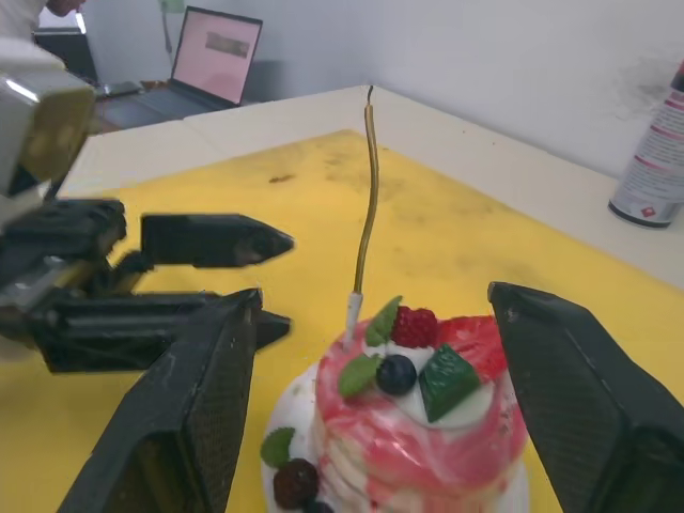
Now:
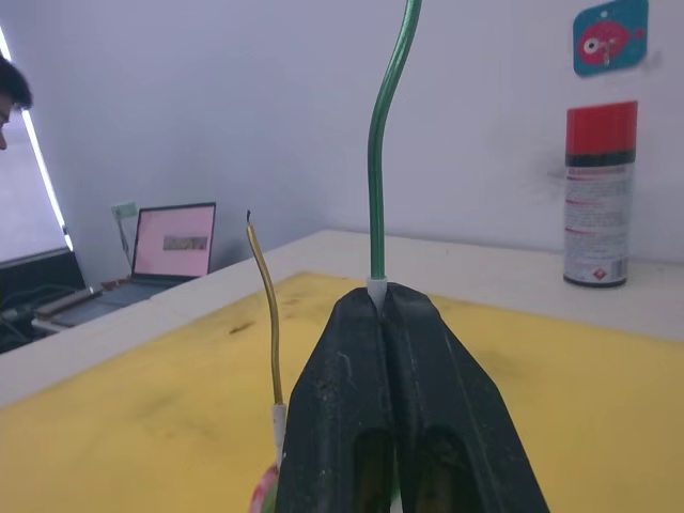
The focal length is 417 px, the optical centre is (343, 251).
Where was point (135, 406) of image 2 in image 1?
hidden
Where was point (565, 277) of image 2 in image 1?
[611, 205]
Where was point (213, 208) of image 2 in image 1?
[259, 27]
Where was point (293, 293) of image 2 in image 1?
[336, 152]
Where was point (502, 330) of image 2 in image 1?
[537, 246]
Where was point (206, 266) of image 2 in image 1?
[240, 94]
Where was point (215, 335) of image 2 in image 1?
[255, 179]
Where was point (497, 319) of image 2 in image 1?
[535, 233]
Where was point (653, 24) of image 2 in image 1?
out of view
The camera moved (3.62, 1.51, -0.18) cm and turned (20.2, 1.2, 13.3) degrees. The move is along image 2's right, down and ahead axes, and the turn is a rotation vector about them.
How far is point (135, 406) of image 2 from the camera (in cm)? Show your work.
In image 1: hidden, so can't triangulate
Estimated depth ≈ 33.7 cm
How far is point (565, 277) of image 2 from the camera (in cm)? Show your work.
In image 1: (611, 205)
Lens distortion: small
Without the rotation = (611, 205) rotated by (-20.2, -1.2, -13.3) degrees = (598, 293)
Shift in x = 598 - 565 = 33 px
Pixels from centre = 598 - 343 = 255 px
Depth = (focal length * move right - pixels from centre * move ahead) / shift = (417 * 3.62 - 255 * (-0.18)) / 33 = (1509.54 - (-45.9)) / 33 = 1555.44 / 33 = 47.1 cm
